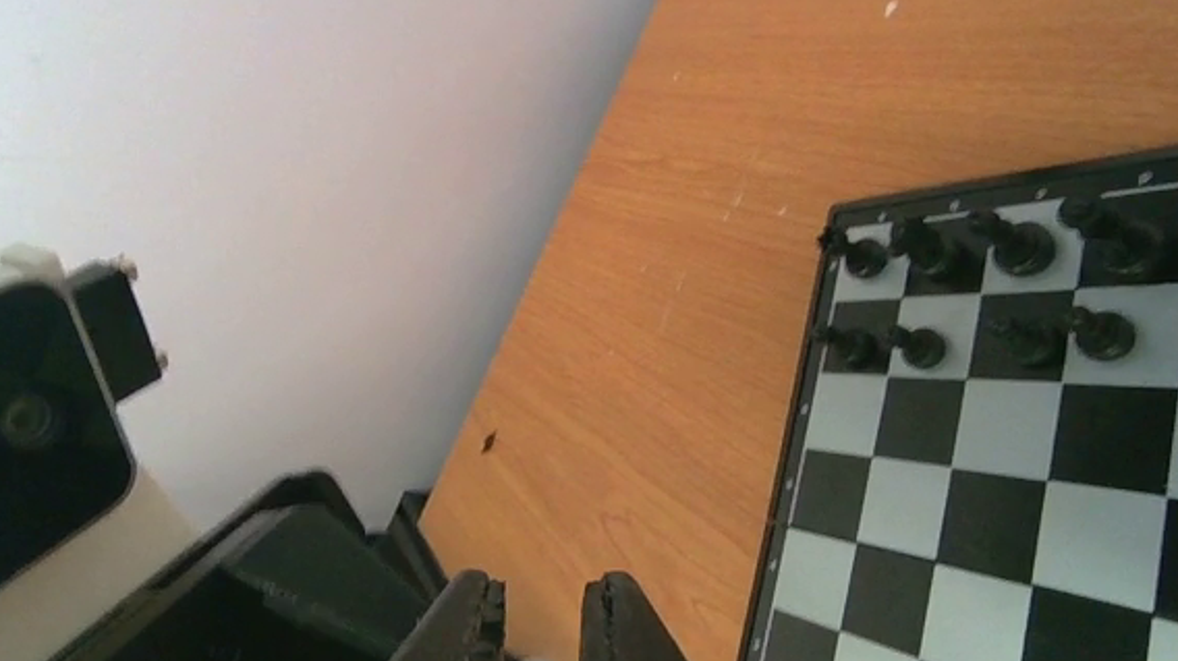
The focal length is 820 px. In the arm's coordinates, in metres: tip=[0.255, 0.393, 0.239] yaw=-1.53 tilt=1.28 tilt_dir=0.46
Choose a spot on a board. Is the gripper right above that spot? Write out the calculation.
Board: pixel (977, 610)
Where the gripper would land: below the picture
Error right in the picture ≈ -0.054 m
Error up in the picture ≈ 0.041 m
Picture right, in the arm's axes = (cos(yaw), sin(yaw)) = (cos(-1.53), sin(-1.53)) = (0.041, -0.999)
Picture up, in the arm's axes = (-sin(yaw), cos(yaw)) = (0.999, 0.041)
Move = error right × picture right + error up × picture up = -0.054 × (0.041, -0.999) + 0.041 × (0.999, 0.041) = (0.039, 0.056) m
Target = tip + move = (0.255, 0.393) + (0.039, 0.056) = (0.294, 0.449) m
Distance to move = √(0.039² + 0.056²) = 0.068 m
Lined up (within 0.02 m)? 0.068 ≥ 0.02, so no
